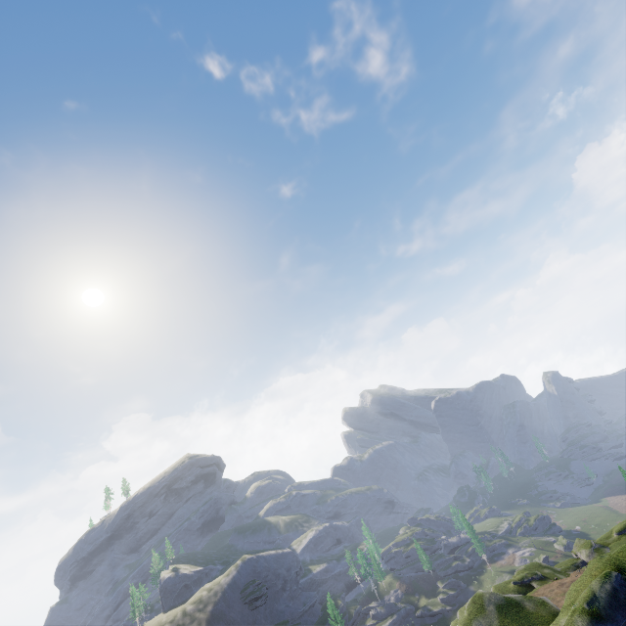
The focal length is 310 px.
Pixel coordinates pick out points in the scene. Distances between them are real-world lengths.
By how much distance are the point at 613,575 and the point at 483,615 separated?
1140 cm

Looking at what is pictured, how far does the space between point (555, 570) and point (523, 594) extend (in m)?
7.10

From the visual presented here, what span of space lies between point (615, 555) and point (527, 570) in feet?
94.4

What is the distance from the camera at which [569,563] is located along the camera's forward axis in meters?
46.6

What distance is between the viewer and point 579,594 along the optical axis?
2480 centimetres

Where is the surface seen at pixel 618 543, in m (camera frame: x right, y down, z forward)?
(46.17, 34.80, 47.28)

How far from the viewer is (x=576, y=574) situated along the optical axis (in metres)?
43.2

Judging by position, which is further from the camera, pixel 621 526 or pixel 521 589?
pixel 621 526

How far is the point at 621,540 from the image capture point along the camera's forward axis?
47719 mm

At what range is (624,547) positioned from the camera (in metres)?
25.2

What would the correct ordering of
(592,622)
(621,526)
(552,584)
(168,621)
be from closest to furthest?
(592,622) < (552,584) < (621,526) < (168,621)

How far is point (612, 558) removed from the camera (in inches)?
987

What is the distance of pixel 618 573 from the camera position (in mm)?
23859

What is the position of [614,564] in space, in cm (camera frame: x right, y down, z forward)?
(2376, 1983, 2464)

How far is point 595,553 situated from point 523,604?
31656 millimetres

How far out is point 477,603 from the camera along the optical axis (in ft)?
96.3

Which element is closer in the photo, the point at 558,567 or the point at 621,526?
the point at 558,567

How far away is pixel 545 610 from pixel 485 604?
471cm

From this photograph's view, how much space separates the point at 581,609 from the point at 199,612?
91609mm

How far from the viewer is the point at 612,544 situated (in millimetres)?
47688

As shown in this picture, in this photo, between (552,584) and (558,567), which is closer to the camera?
(552,584)

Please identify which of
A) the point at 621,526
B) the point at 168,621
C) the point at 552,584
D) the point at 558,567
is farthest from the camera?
the point at 168,621

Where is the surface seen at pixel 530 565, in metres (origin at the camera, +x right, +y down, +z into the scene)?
(32.72, 38.02, 47.06)
